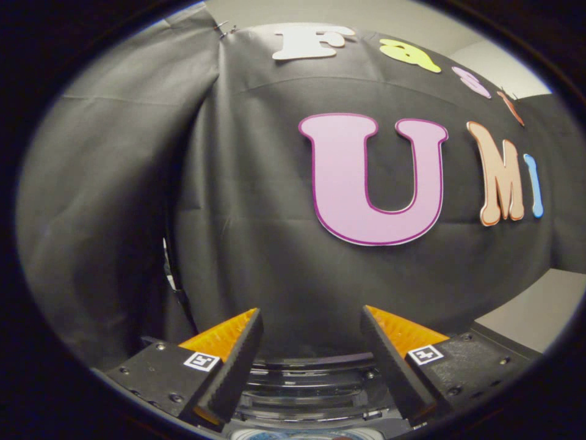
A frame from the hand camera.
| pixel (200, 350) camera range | 0.073 meters |
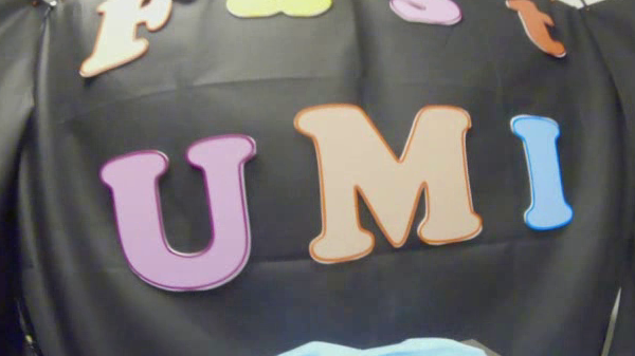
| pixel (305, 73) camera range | 0.623 meters |
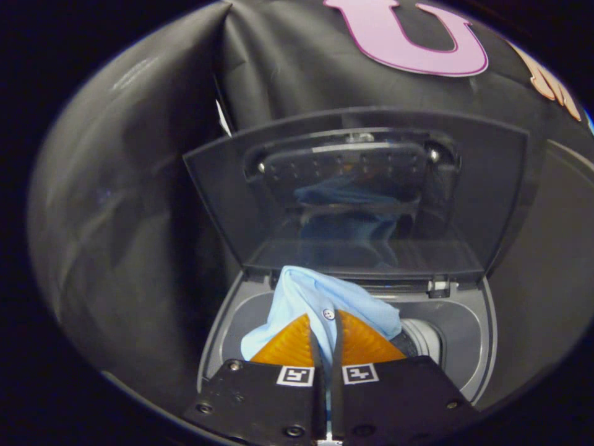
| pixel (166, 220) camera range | 0.270 meters |
